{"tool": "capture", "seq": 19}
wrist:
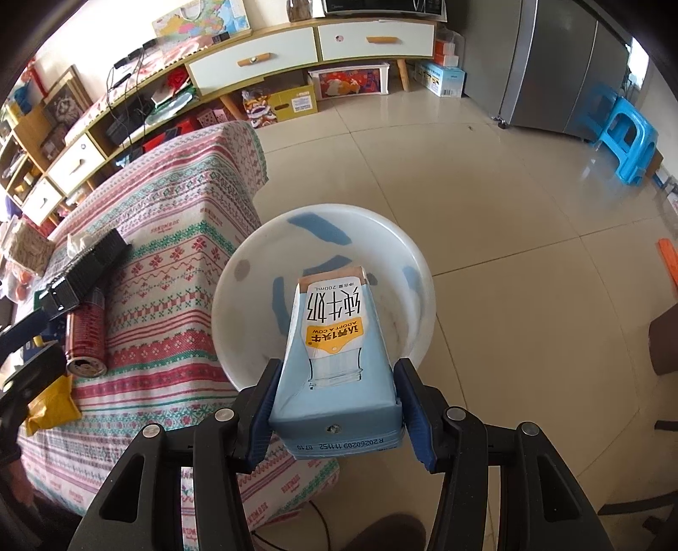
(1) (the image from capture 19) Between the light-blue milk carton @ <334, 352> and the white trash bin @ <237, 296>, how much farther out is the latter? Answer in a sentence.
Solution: Relative to the camera, the white trash bin @ <237, 296> is deeper than the light-blue milk carton @ <334, 352> by 12.5 cm.
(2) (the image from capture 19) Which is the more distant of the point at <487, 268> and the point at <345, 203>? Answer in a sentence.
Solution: Comparing the point at <487, 268> with the point at <345, 203>, the object at greater depth is the point at <345, 203>.
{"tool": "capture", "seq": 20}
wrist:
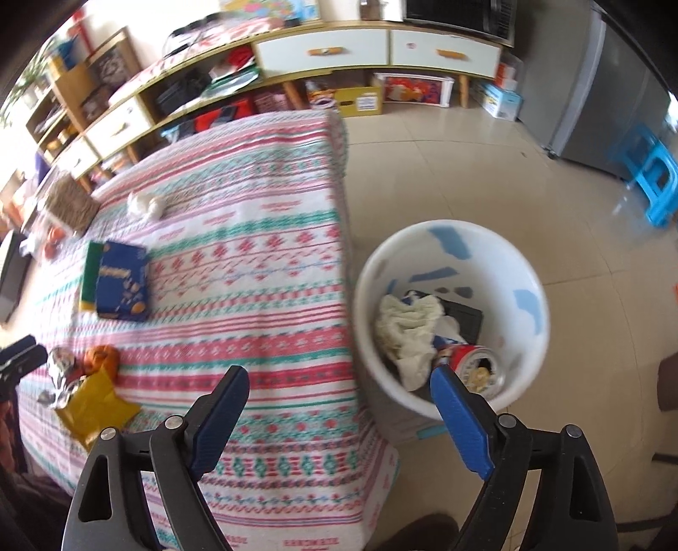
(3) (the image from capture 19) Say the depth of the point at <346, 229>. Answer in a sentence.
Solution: As far as I can tell, the point at <346, 229> is 24.5 cm from the camera.
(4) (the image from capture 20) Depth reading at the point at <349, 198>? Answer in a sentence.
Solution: The camera is separated from the point at <349, 198> by 65.7 cm.
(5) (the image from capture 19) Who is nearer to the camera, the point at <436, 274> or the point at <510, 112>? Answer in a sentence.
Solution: Of the point at <510, 112> and the point at <436, 274>, the one nearer the lens is the point at <436, 274>.
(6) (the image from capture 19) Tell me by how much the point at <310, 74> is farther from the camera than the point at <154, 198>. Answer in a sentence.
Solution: The distance from the camera to the point at <310, 74> exceeds that to the point at <154, 198> by 49.6 cm.
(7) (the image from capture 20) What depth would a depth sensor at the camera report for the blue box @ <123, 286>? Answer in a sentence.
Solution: The camera is separated from the blue box @ <123, 286> by 19.0 cm.
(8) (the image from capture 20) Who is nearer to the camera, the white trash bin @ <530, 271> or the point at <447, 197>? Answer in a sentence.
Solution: Depth-wise, of the white trash bin @ <530, 271> and the point at <447, 197>, the nearer is the white trash bin @ <530, 271>.
